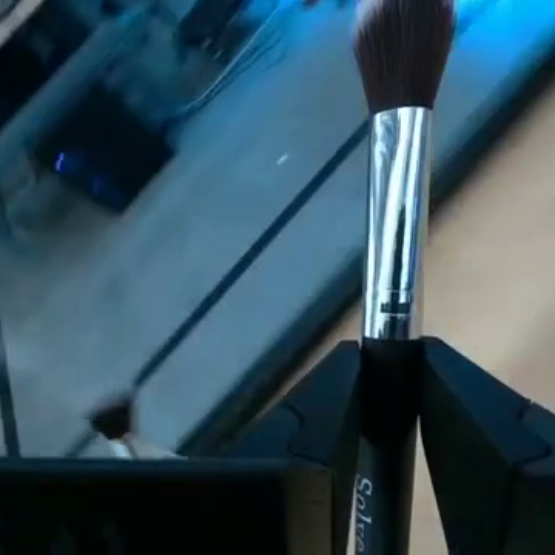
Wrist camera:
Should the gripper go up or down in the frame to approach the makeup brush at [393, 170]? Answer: up
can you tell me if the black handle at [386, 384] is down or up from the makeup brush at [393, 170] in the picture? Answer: down
